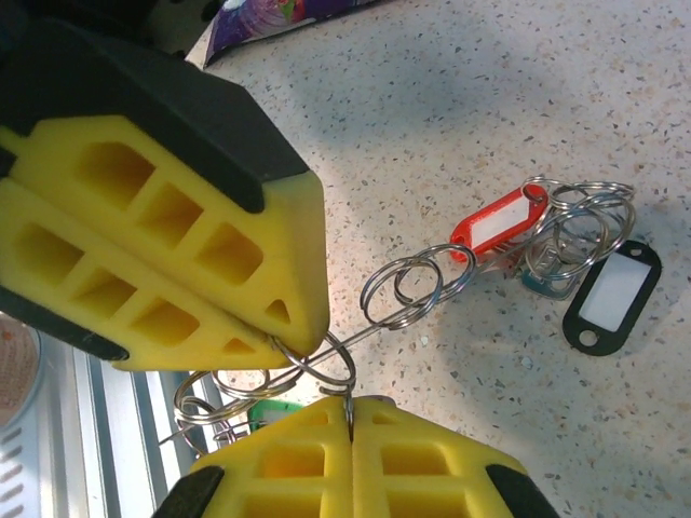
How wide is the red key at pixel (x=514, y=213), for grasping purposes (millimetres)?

17 mm

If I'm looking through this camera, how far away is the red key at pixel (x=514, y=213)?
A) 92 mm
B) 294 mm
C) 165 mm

C)

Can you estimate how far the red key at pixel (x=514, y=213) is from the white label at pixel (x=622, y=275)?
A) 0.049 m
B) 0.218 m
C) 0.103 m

A)

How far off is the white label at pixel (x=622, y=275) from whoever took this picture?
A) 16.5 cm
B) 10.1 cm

A)

